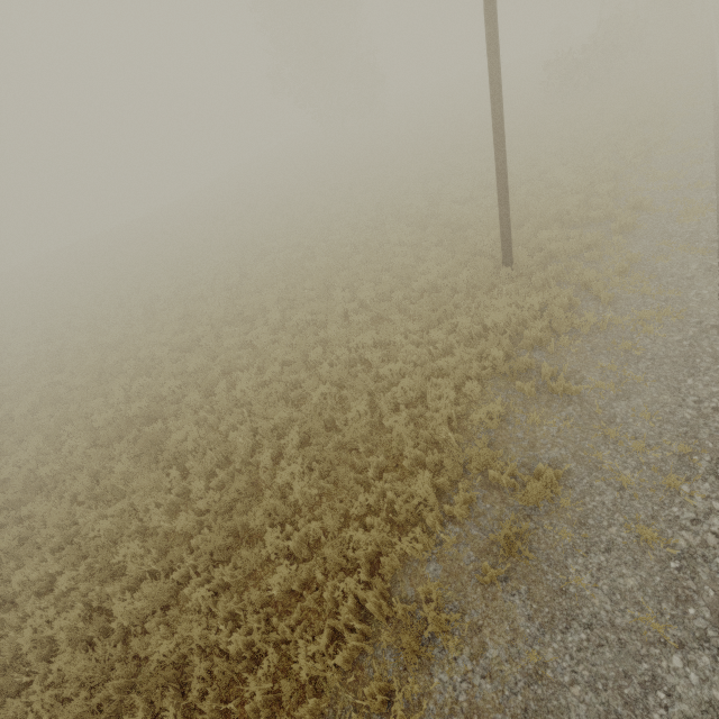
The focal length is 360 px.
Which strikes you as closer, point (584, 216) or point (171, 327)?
point (584, 216)

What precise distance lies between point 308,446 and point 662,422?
6396 millimetres

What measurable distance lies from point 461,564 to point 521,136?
2239 cm

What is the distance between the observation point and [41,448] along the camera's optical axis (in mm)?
11047

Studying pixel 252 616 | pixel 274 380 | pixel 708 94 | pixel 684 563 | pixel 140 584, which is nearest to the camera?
pixel 684 563

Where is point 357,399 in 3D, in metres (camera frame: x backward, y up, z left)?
(-8.44, -0.94, 0.04)

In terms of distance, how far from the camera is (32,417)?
12523mm

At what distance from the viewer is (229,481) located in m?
7.88

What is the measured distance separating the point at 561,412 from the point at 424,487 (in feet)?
9.74

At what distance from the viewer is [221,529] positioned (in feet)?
23.3

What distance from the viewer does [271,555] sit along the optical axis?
19.4ft

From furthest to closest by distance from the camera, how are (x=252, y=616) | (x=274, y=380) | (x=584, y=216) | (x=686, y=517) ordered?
(x=584, y=216), (x=274, y=380), (x=252, y=616), (x=686, y=517)

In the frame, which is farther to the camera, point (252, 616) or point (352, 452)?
point (352, 452)

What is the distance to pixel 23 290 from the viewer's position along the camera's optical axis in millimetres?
29297

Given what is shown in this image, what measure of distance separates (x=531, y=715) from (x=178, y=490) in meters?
7.21

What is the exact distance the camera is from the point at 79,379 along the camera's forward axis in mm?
13477

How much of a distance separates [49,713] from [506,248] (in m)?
12.9

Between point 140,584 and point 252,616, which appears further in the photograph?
point 140,584

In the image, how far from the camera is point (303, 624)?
532cm

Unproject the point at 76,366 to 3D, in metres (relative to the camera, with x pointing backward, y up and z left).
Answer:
(-14.70, -0.30, 11.56)

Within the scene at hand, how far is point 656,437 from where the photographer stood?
5.77 m

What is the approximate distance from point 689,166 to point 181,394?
1825 centimetres

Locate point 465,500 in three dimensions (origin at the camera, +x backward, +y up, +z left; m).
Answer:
(-5.84, -2.29, -1.73)
